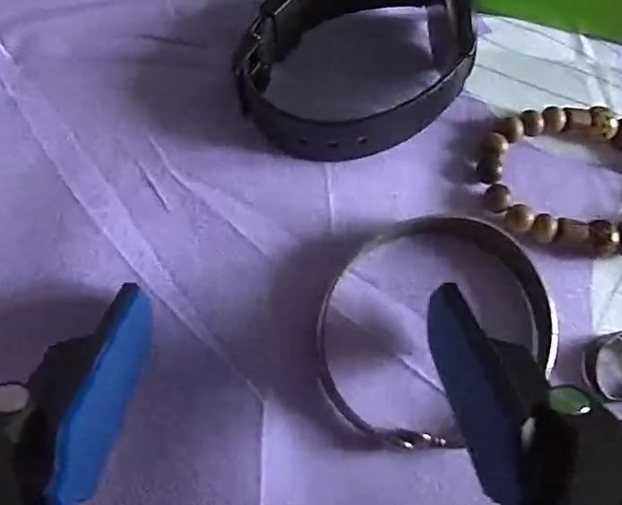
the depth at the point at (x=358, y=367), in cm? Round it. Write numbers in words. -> Thirteen centimetres.
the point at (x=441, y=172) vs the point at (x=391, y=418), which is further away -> The point at (x=441, y=172).
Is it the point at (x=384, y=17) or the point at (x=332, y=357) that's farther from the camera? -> The point at (x=384, y=17).
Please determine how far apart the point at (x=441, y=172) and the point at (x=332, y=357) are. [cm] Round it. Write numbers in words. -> Six centimetres.
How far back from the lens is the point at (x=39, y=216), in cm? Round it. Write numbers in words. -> Thirteen centimetres.
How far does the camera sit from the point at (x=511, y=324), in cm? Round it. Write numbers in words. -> Fourteen centimetres.
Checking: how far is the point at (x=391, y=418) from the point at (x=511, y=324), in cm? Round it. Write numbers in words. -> Four centimetres.
